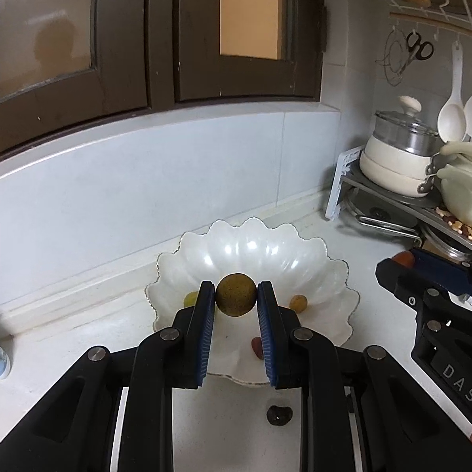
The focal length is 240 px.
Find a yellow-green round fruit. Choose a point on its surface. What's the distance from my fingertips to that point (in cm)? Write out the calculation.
Where the fingertips would meet: at (235, 289), depth: about 13.1 cm
Yellow-green round fruit: at (235, 299), depth: about 11.7 cm
Forward = object depth - fingertip depth = 11.7 - 13.1 = -1.4 cm
Right of the fingertips: about 0.0 cm
Down from the fingertips: about 0.1 cm
Distance = sqrt(forward^2 + right^2 + down^2) = sqrt((-1.4)^2 + 0.0^2 + 0.1^2) = 1.4 cm
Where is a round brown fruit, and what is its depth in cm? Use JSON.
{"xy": [298, 303], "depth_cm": 33.4}
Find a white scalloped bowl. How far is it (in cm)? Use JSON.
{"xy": [296, 265], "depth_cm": 39.7}
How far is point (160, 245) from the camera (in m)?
0.389
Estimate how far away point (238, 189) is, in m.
0.429
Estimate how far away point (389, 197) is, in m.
0.394
